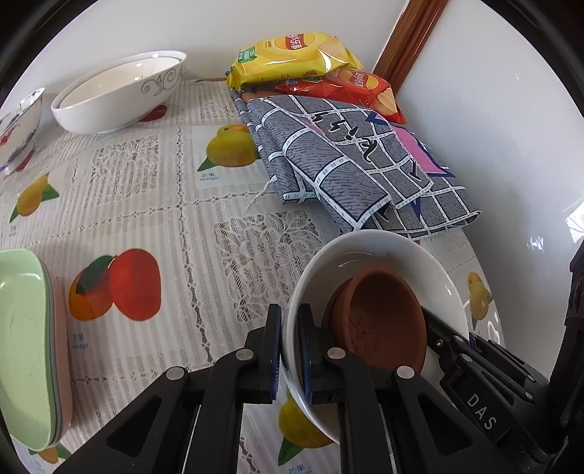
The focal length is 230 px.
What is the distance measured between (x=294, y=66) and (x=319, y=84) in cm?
5.2

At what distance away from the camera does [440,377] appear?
4.09 inches

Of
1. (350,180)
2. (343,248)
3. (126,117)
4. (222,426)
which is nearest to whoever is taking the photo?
(222,426)

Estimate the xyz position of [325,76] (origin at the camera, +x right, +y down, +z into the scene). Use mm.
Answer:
(56, -267, 256)

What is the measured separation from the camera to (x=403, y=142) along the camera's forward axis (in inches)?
9.26

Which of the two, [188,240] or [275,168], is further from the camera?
[275,168]

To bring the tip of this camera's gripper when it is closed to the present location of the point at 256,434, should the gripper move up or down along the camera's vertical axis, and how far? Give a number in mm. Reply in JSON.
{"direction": "down", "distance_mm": 77}

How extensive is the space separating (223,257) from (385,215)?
14.2 cm

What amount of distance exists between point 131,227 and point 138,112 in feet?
0.48

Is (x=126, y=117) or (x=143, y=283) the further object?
(x=126, y=117)

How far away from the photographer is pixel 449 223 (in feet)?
0.68

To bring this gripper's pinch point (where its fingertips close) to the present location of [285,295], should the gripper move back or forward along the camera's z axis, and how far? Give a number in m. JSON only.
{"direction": "forward", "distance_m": 0.023}

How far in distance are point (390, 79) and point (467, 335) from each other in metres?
0.55

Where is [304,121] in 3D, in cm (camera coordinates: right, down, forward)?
(1.6, -12.8, 19.1)

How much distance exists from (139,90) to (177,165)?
10.1cm

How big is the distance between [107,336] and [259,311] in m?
0.11

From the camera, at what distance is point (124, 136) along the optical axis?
0.18 meters

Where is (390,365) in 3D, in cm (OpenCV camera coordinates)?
(6.1, 6.6, 11.2)

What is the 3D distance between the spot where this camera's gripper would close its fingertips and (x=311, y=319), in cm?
4.0

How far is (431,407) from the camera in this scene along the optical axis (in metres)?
0.05

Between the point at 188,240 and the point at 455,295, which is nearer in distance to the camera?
the point at 455,295

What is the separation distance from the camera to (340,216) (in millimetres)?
144

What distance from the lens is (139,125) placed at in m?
0.19

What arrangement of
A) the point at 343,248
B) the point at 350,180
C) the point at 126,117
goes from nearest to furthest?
1. the point at 343,248
2. the point at 350,180
3. the point at 126,117

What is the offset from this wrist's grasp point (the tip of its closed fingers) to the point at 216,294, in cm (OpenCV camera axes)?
(-4.6, -0.9, 1.0)

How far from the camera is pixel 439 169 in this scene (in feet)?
0.79

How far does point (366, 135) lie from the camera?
0.715 ft
